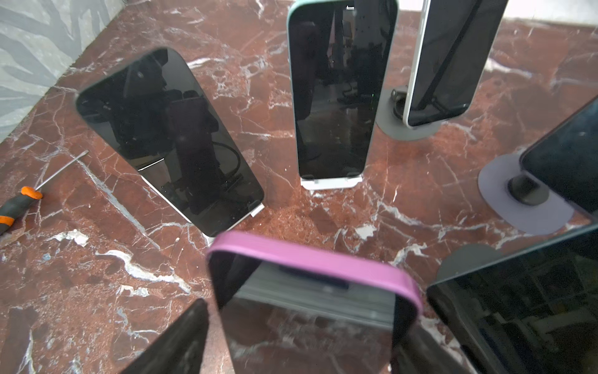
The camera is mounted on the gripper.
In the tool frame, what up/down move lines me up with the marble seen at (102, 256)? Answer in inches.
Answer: down: 3.3 inches
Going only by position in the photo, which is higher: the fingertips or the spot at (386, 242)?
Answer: the spot at (386, 242)
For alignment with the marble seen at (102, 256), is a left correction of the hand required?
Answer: yes
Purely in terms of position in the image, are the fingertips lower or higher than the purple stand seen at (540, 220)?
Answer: lower
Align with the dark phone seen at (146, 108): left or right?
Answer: left
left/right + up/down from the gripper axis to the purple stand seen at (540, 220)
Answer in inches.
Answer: right: 9.9 inches, then down: 1.3 inches
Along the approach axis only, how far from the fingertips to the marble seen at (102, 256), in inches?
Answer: 4.7 inches
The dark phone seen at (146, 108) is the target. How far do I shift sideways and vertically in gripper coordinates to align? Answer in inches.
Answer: left: 3.9 inches, then up: 2.7 inches
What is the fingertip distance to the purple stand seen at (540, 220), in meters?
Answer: 0.278 meters
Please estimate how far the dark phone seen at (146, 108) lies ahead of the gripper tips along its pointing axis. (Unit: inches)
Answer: 3.4 inches
